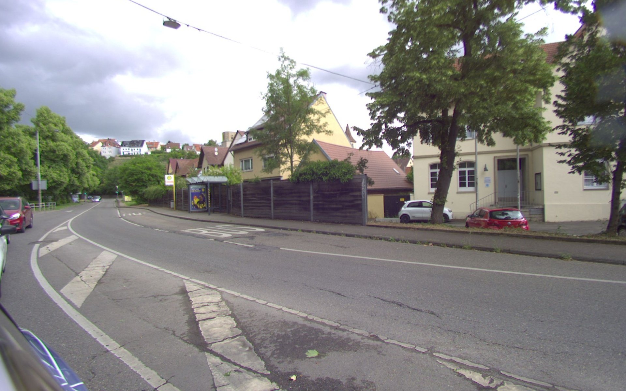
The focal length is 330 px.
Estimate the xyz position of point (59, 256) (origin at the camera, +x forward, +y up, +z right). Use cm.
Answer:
(867, -162, -662)

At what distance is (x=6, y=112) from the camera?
35.5 metres

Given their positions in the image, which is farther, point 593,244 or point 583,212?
point 583,212

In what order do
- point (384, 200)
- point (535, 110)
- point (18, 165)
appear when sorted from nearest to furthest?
1. point (535, 110)
2. point (384, 200)
3. point (18, 165)

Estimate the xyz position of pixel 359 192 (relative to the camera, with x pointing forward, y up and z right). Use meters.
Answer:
(13.38, 0.10, 2.13)

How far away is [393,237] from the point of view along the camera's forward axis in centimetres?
1003

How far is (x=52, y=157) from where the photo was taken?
48636 mm

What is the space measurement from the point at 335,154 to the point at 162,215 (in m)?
15.7

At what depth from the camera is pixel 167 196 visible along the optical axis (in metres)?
38.0

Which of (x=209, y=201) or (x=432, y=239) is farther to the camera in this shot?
(x=209, y=201)

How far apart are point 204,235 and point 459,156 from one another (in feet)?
35.5

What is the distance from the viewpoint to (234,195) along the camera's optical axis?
2147 centimetres

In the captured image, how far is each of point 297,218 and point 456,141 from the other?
792 cm

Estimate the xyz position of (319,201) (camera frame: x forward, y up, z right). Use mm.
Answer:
(15053, -331, 525)

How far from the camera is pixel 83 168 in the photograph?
5977 cm

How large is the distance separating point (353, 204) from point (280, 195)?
16.1 feet

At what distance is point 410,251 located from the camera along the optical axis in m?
8.48

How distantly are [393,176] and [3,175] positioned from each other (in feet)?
131

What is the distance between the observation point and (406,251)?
334 inches

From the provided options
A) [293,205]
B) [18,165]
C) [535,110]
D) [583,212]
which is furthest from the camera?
[18,165]

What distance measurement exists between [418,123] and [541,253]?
8631 mm

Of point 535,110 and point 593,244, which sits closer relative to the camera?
point 593,244

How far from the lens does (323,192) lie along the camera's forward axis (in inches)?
583
